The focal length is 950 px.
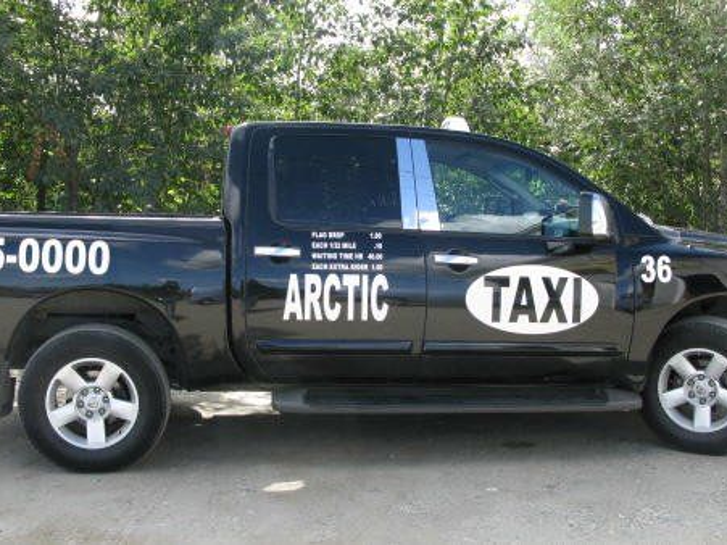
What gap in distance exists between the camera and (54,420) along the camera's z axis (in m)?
4.93

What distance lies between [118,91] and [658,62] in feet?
17.8

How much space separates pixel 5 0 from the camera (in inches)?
337

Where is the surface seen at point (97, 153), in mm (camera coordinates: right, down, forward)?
(-2527, -1126, 8960)

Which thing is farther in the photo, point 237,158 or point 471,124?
point 471,124

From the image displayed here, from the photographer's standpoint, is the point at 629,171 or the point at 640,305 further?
the point at 629,171

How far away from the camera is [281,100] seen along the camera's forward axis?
9581 millimetres

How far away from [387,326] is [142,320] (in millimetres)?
1343

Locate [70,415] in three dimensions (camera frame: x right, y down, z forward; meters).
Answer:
(-1.54, 0.75, 4.95)

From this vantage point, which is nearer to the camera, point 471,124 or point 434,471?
point 434,471

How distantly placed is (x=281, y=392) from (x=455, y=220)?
1351 millimetres

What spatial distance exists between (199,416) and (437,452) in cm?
174

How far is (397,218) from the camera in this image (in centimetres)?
523

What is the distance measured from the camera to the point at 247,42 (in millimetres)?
9007

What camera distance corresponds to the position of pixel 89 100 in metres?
8.78

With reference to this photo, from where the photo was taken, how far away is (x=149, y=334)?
207 inches

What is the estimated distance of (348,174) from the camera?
5296 millimetres

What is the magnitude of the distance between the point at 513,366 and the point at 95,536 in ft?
7.85

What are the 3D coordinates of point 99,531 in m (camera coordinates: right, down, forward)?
(-1.18, 1.15, 4.20)

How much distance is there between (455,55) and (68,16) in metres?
3.79

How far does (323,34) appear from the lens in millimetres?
9588
